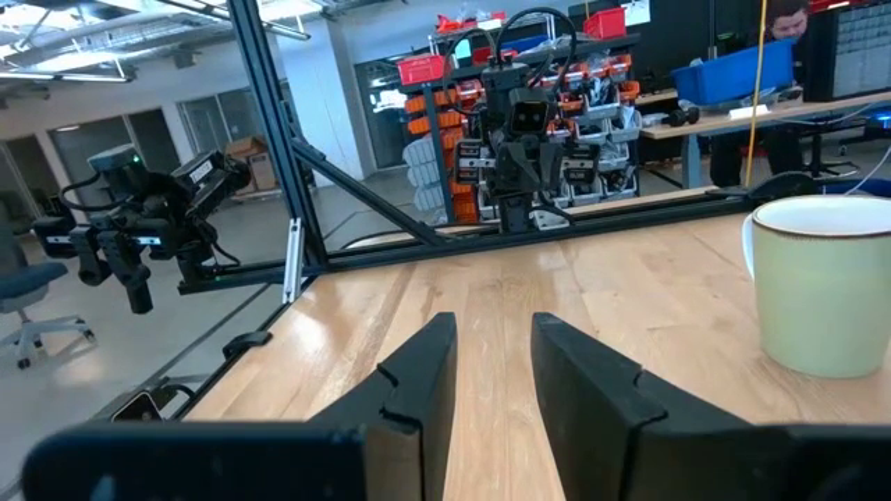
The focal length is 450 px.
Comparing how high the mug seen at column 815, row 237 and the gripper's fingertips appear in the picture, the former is higher.
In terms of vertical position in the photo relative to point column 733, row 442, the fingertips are further up.
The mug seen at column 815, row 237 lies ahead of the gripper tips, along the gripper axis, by 18.8 centimeters.
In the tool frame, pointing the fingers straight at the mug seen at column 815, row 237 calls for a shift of 23.5 centimeters to the right and 3.9 centimeters down.
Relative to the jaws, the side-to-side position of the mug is 23.5 centimeters to the right.
